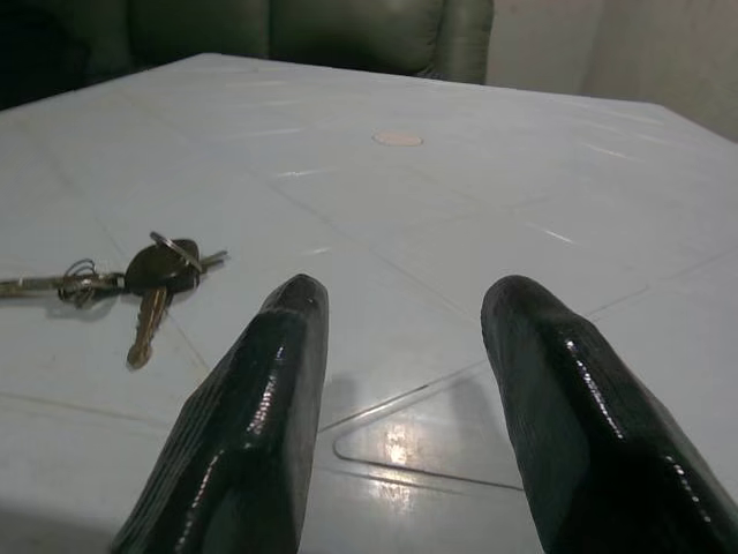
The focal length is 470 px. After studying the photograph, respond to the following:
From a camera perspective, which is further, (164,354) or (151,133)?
(151,133)

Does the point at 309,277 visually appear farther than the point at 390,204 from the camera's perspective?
No

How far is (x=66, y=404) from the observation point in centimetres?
16.1

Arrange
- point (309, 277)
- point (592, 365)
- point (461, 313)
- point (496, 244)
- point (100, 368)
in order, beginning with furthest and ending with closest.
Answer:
point (496, 244), point (461, 313), point (100, 368), point (309, 277), point (592, 365)

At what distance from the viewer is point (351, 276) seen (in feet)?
0.788

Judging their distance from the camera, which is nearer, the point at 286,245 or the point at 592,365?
the point at 592,365

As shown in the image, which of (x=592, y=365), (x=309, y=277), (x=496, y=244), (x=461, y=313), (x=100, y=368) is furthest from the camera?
(x=496, y=244)

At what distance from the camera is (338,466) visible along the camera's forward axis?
14.8cm

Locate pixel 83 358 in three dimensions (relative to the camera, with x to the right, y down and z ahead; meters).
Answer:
(-0.109, 0.033, 0.179)

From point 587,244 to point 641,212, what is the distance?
8.6 cm

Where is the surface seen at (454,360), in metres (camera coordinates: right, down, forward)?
(0.036, 0.036, 0.193)

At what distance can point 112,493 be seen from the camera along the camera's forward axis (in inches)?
5.34

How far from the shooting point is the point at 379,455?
0.153 meters

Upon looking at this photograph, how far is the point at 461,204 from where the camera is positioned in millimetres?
330

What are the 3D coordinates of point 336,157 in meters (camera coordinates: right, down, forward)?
(-0.027, -0.097, 0.396)

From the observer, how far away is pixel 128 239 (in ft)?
0.838

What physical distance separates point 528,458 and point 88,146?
423 mm

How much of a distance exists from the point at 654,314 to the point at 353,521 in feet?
0.599

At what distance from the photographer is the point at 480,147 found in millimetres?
452

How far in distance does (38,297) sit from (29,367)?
0.156 feet

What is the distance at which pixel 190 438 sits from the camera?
61 mm

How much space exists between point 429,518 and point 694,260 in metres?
0.247

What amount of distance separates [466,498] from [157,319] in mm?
141
